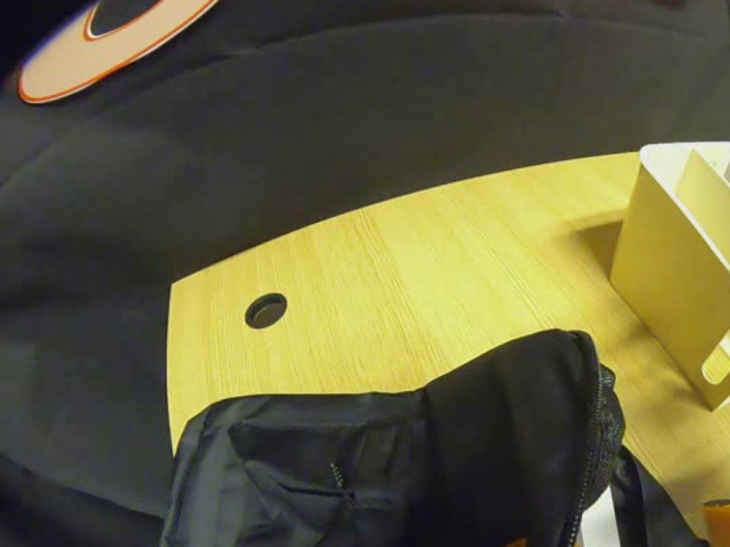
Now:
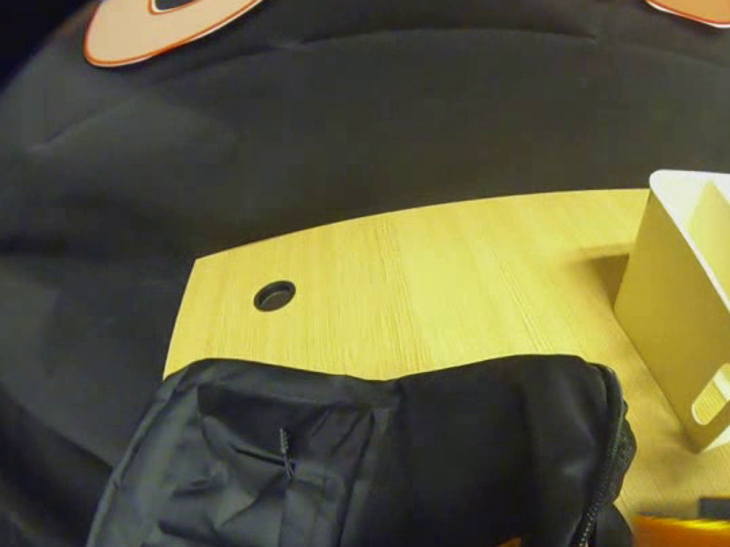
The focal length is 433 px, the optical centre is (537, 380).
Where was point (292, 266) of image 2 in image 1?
[276, 277]
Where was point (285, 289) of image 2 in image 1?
[275, 302]
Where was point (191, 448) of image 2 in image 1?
[239, 492]
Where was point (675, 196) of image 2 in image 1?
[664, 169]
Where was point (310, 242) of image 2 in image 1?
[289, 248]
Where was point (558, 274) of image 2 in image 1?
[548, 250]
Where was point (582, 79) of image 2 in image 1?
[548, 55]
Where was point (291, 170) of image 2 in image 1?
[260, 177]
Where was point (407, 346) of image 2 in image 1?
[415, 343]
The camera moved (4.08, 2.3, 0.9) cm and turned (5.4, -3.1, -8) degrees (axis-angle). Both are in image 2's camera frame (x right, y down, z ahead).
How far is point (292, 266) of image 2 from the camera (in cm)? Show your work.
In image 1: (276, 277)
Lens distortion: too large to triangulate
Depth ≈ 51.5 cm
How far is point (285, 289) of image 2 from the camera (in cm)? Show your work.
In image 1: (275, 302)
Lens distortion: too large to triangulate
Depth ≈ 49.0 cm
